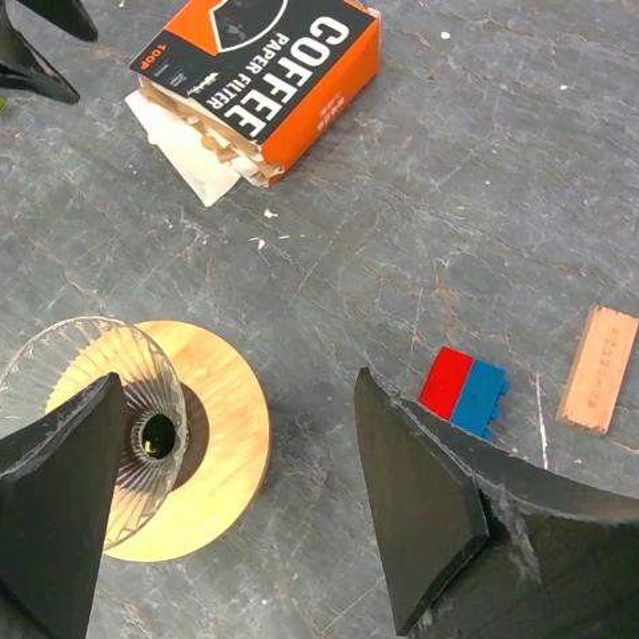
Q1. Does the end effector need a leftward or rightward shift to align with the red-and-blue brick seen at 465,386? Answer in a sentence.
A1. I'd say right.

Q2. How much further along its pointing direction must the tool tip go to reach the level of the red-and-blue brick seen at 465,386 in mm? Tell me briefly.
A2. Roughly 98 mm.

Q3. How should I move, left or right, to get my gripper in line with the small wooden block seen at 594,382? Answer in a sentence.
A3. I'd say right.

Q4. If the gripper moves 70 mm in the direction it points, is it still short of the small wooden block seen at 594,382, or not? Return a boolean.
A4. true

